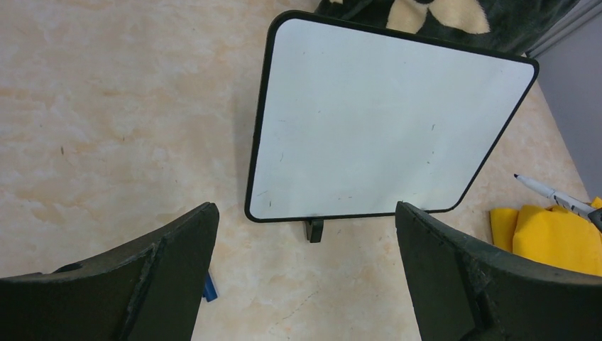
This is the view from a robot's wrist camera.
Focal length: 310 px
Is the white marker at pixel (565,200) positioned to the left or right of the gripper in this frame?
Looks like right.
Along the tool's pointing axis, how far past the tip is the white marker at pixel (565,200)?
0.052 m ahead.
